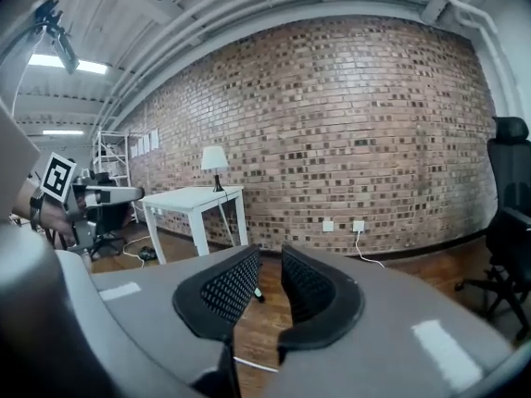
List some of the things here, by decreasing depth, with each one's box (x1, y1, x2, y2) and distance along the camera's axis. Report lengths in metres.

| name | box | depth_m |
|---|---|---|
| white wall socket | [322, 220, 335, 232] | 1.093 |
| white wall socket | [353, 220, 365, 232] | 1.010 |
| white table lamp | [201, 145, 229, 192] | 1.008 |
| white table | [142, 186, 248, 264] | 0.785 |

